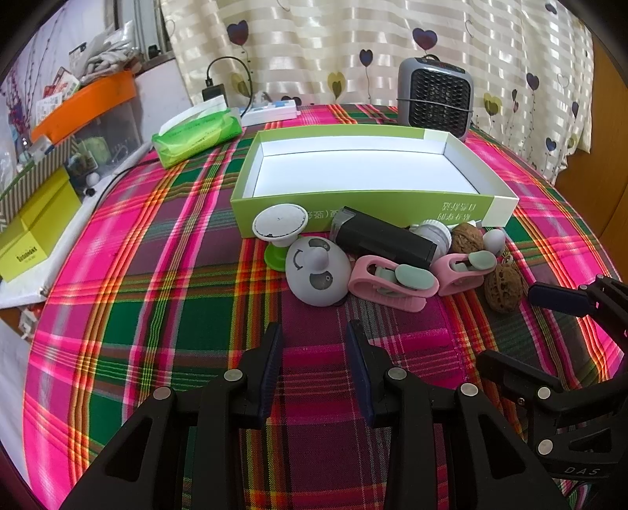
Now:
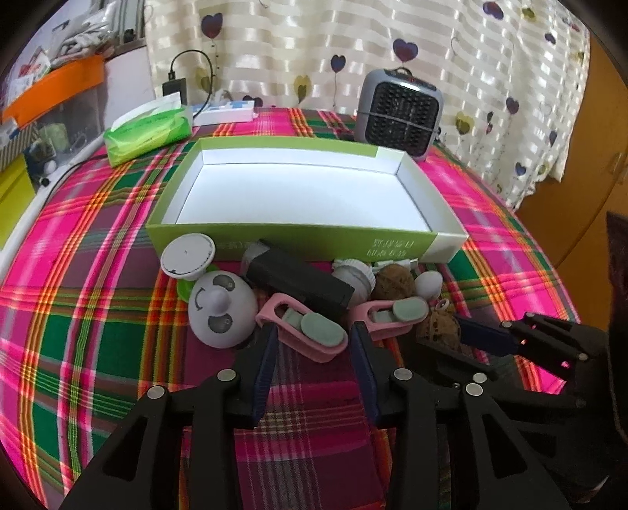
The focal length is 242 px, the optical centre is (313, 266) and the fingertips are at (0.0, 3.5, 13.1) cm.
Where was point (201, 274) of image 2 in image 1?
[295, 239]
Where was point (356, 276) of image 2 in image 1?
[436, 232]
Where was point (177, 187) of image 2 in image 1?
[249, 173]
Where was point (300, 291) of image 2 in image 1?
[390, 249]
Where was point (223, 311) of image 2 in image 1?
[324, 269]
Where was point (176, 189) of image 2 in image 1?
[248, 174]
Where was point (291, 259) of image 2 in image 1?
[377, 221]
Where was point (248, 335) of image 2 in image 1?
[344, 295]
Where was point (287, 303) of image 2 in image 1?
[377, 262]
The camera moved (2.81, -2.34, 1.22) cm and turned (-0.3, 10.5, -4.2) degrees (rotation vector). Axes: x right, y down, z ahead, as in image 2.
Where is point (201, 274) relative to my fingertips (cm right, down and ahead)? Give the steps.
Match in image 1: (295, 239)
Lens distortion: too large to triangulate
Estimated depth: about 12.7 cm
Right of the camera: about -6.4 cm
Down from the camera: about 0.5 cm
Offset = (right, down, depth) - fingertips = (-6.4, 0.5, 12.7) - (0.0, 3.5, 13.1) = (-6.4, -3.0, -0.4) cm
Between the fingers? no
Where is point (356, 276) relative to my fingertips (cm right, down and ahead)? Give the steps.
Match in image 1: (436, 232)
Lens distortion: large, but it mostly cancels out here
Without the rotation = (436, 232) rotated by (0.3, -10.5, 4.2) degrees = (386, 240)
Parallax in y = 240 - 276 = -36 px
Pixels from centre = 240 - 266 = -26 px
Depth = (focal length * move down - pixels from centre * move ahead) / parallax = (242 * (-2.34) - (-26) * 1.22) / (-36) = (-566.28 - (-31.72)) / (-36) = -534.56 / (-36) = 14.8 cm
Right of the camera = (x - centre x) * depth / focal length = (356 - 313) * 14.8 / 242 = 2.6 cm
Down from the camera = (y - centre y) * depth / focal length = (276 - 266) * 14.8 / 242 = 0.6 cm
Offset = (right, down, depth) - fingertips = (2.6, 0.6, 14.8) - (0.0, 3.5, 13.1) = (2.6, -2.9, 1.7) cm
Between the fingers? no
